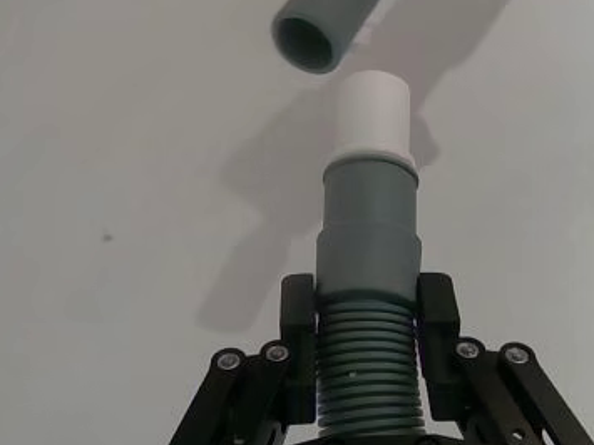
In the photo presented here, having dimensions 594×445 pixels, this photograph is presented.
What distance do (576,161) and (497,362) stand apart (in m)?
0.214

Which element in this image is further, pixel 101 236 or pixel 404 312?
pixel 101 236

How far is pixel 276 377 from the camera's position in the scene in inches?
5.50

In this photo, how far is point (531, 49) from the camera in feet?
1.174

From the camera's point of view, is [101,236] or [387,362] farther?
[101,236]

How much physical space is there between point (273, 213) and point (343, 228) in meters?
0.194

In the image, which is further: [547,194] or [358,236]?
[547,194]

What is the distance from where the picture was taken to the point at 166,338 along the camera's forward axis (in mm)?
340

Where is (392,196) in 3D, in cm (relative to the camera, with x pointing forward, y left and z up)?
(16.3, -2.4, 0.6)

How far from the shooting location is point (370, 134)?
0.555ft

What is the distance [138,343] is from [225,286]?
53 mm

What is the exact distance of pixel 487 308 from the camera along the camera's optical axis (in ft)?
0.979

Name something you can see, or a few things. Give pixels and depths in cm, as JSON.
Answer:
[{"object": "ribbed pipe", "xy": [365, 360], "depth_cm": 14.4}]

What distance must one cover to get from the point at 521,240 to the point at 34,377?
0.826 ft

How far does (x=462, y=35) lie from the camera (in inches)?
14.61

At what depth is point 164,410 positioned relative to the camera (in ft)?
1.057

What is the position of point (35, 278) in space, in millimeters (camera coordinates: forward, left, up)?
(371, 143, -31)

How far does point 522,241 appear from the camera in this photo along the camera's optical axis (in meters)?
0.309
